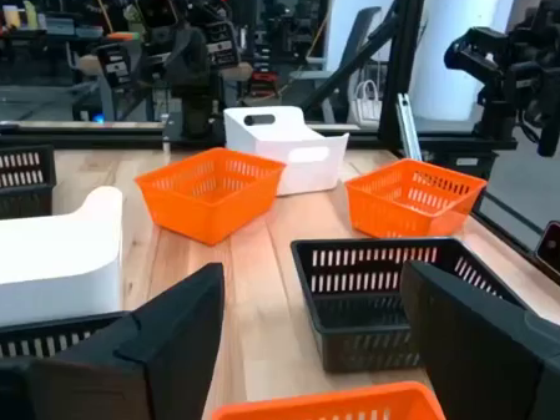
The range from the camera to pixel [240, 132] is 59.4 cm.
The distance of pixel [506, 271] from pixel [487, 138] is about 43.1 cm.
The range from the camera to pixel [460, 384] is 7.9 cm.
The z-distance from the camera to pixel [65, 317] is 25.5 cm.
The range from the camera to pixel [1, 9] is 380.7 cm.
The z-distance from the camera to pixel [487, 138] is 77.3 cm.
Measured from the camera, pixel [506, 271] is 42.5 cm away.
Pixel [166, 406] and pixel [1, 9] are 498.8 cm apart.
